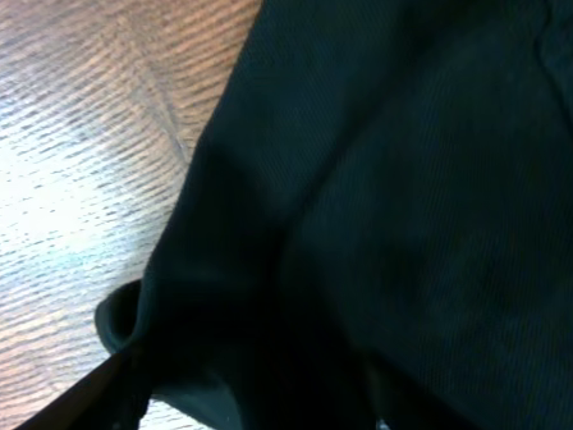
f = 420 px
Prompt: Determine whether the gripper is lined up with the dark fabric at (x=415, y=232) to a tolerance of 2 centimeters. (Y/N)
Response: N

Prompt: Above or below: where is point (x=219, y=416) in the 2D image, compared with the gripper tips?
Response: below

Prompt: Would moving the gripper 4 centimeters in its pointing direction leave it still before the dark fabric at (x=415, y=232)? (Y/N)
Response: N

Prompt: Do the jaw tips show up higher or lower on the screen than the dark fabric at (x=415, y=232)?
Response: lower

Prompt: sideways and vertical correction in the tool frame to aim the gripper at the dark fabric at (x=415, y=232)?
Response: 4.3 centimeters right, 2.2 centimeters up

